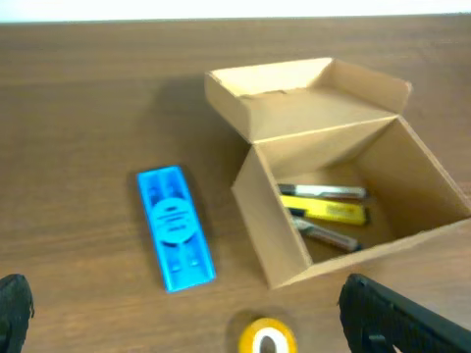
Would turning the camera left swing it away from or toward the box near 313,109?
Away from.

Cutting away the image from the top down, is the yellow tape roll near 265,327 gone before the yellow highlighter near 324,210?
No.

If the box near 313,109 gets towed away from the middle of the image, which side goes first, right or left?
Right.

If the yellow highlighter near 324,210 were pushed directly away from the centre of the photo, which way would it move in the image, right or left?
Right.

